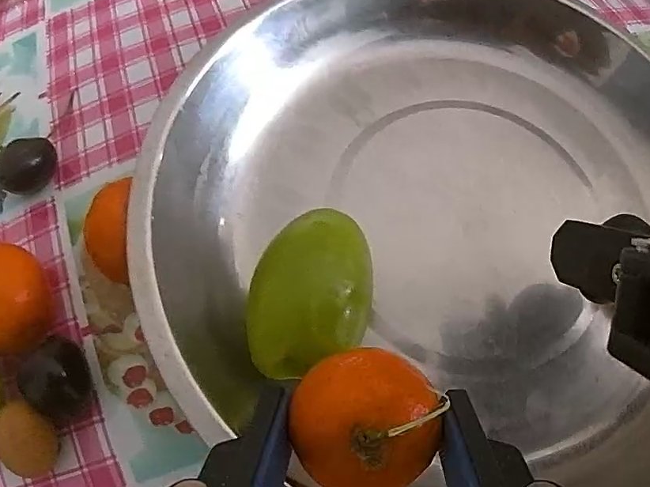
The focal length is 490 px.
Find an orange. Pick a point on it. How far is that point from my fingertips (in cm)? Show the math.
Where the fingertips would meet: pixel (358, 399), depth ≈ 13.1 cm
Orange: pixel (361, 392), depth ≈ 10.5 cm
Ahead = object depth − fingertip depth = 10.5 − 13.1 = -2.6 cm
Right of the fingertips ≈ 0.1 cm
Down from the fingertips ≈ -0.8 cm
Straight-line distance = √(ahead² + right² + down²) = √((-2.6)² + 0.1² + (-0.8)²) = 2.7 cm
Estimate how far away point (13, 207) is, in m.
0.172
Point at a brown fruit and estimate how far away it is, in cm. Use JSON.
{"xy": [24, 442], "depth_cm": 12.5}
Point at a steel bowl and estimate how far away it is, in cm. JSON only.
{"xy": [462, 110], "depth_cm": 20.0}
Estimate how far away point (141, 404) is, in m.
0.152
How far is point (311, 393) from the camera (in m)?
0.107
